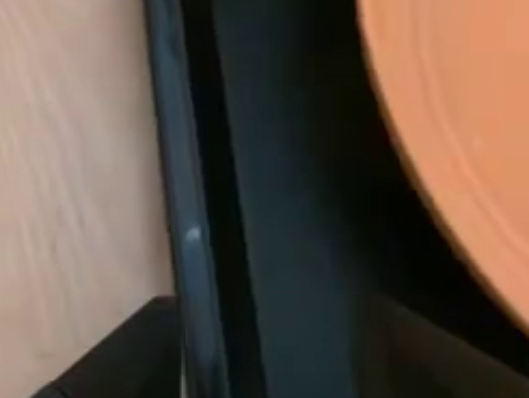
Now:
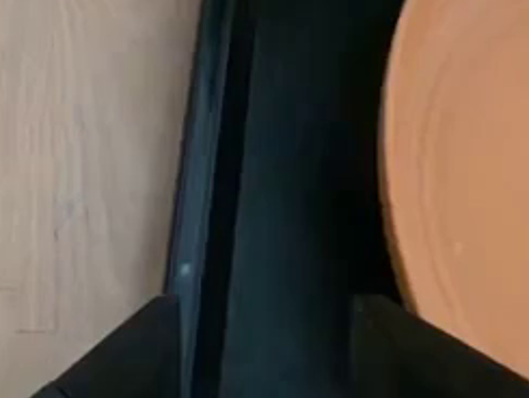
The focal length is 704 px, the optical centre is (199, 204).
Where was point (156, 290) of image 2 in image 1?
[166, 277]
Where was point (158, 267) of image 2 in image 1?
[164, 249]
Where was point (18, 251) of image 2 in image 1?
[17, 273]
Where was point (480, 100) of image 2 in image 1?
out of view
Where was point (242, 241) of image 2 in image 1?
[249, 199]
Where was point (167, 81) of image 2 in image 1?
[127, 53]
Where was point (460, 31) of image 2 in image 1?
out of view
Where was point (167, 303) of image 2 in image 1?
on the gripper
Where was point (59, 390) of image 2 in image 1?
on the gripper
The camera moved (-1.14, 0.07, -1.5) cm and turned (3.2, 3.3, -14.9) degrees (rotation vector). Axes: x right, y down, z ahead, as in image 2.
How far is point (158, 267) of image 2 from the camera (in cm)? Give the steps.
Same point in image 1: (164, 249)
Lens distortion: small
Without the rotation = (164, 249) rotated by (-3.2, -3.3, 14.9) degrees = (108, 273)
Disparity in x = 108 − 158 = -50 px
Pixels from centre = 108 − 199 = -91 px
Depth = (focal length × move right − pixels from centre × move ahead) / disparity = (704 × (-1.14) − (-91) × (-1.5)) / (-50) = (-802.56 − 136.5) / (-50) = -939.06 / (-50) = 18.8 cm
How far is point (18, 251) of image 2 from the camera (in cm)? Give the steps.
Same point in image 1: (17, 273)
Lens distortion: small
Without the rotation = (17, 273) rotated by (-3.2, -3.3, 14.9) degrees = (-45, 258)
Disparity in x = -45 − 18 = -63 px
Pixels from centre = -45 − 199 = -244 px
Depth = (focal length × move right − pixels from centre × move ahead) / disparity = (704 × (-1.14) − (-244) × (-1.5)) / (-63) = (-802.56 − 366) / (-63) = -1168.56 / (-63) = 18.5 cm
